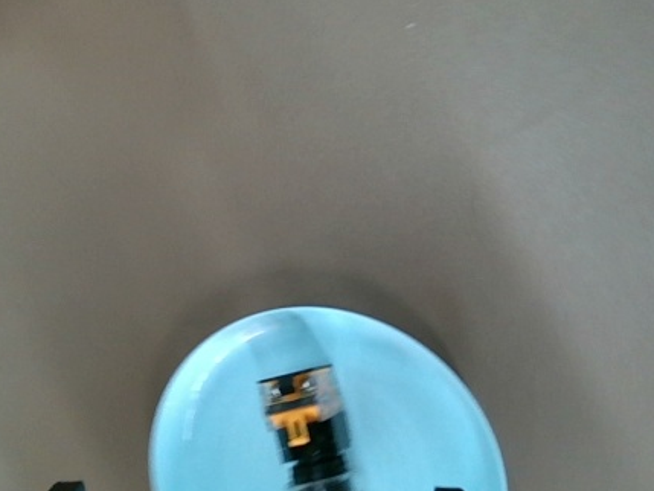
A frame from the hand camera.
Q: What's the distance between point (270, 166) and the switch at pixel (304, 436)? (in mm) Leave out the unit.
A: 134
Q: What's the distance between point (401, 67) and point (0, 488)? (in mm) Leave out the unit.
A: 348
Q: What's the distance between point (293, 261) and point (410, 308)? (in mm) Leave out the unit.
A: 64
